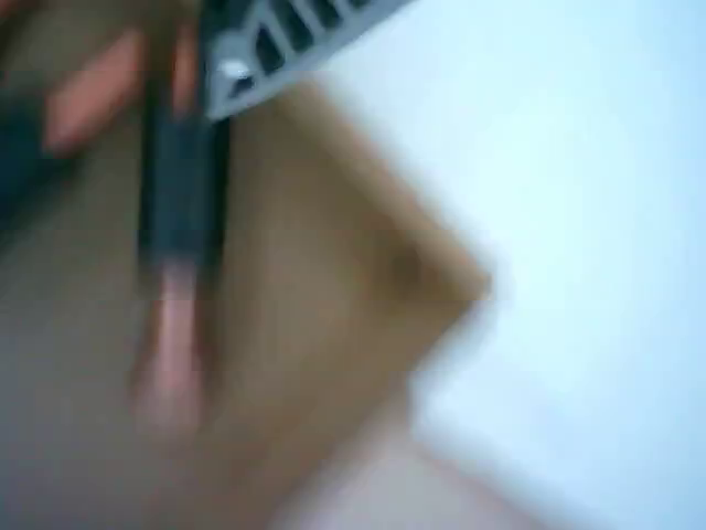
Operator: So is pixel (595, 303) further from the camera than 20 in, would you say?
A: No
B: Yes
Robot: A
Operator: How far does pixel (597, 299) lie from the point of view of this shot?
A: 31 in
B: 10 in
C: 17 in
Robot: B
Operator: Find out if pixel (578, 287) is farther than 20 in from the camera
A: Yes
B: No
Robot: B
Operator: Can you tell how far pixel (574, 311) is from the camera?
A: 6 in
B: 10 in
Robot: B
Operator: Would you say pixel (683, 342) sits under 6.4 in away from the camera?
A: No
B: Yes
Robot: A
Operator: How far from the camera would you say pixel (574, 283) is?
A: 10 in
B: 19 in
C: 39 in
D: 5 in
Robot: A
